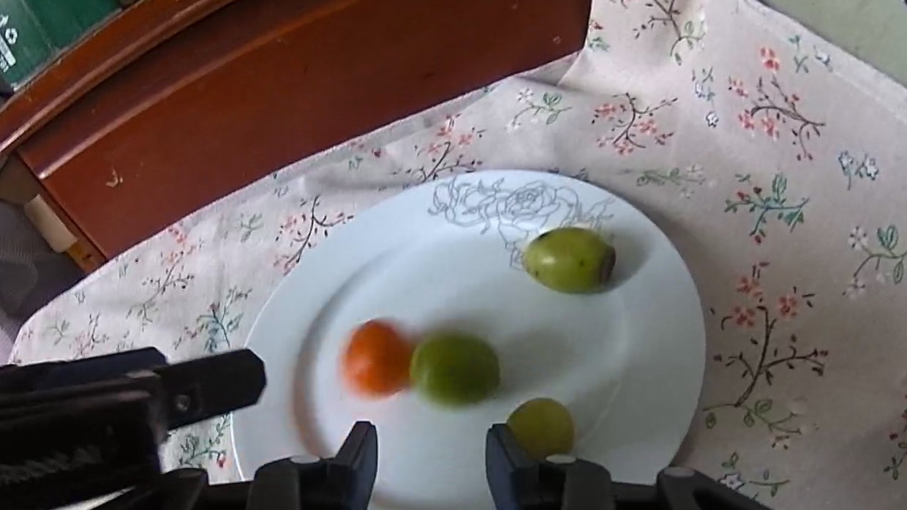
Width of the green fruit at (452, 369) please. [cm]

I'd estimate 3.4 cm.

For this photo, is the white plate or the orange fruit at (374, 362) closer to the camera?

It looks like the orange fruit is nearer.

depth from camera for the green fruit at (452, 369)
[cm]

Roughly 19.9 cm from the viewpoint.

